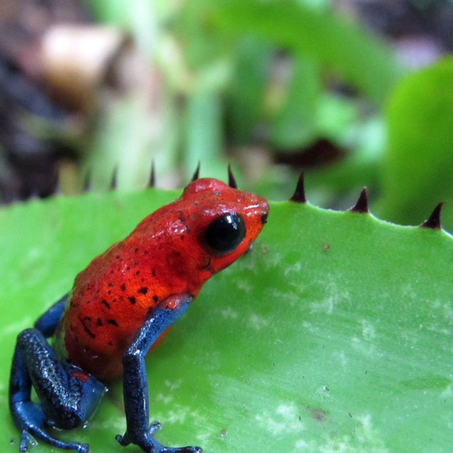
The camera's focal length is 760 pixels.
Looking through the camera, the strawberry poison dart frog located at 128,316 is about 6 cm away.
